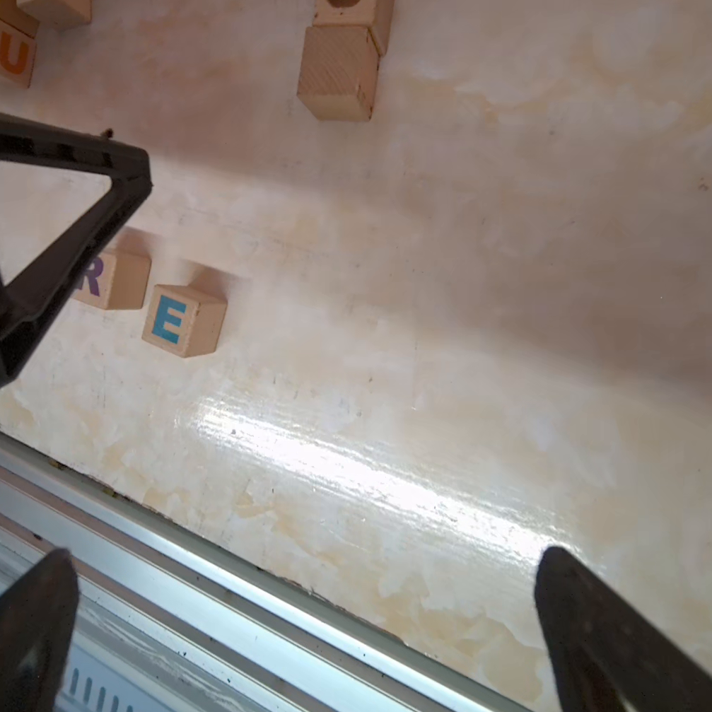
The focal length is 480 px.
Does the cube located at (182, 326) have to move left or right to be centred horizontally in the picture?
a. left b. right
-> b.
Is the 0.056 m finger gap wide enough to fit the cube located at (182, 326)?
a. No b. Yes
-> b.
